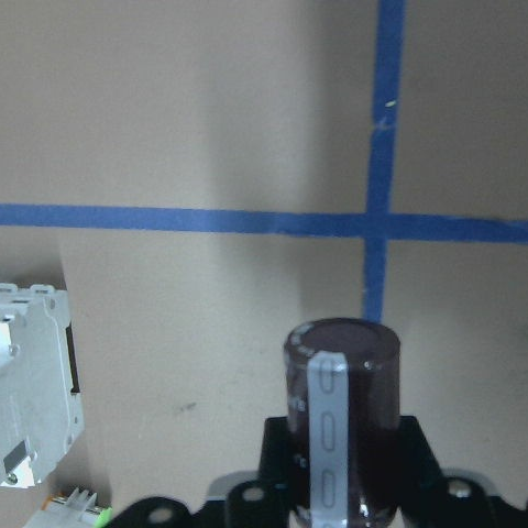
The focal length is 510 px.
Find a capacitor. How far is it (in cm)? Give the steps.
Location: (342, 362)
Opposite edges: (288, 423), (398, 422)
Apparent size = sqrt((398 - 288)^2 + (423 - 422)^2) = 110 px
Actual size: about 2.9 cm
Distance = focal length * actual size / apparent size = 510 * 2.9 / 110 = 13.4 cm
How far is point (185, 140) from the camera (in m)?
0.206
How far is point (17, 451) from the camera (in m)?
0.198
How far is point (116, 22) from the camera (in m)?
0.196
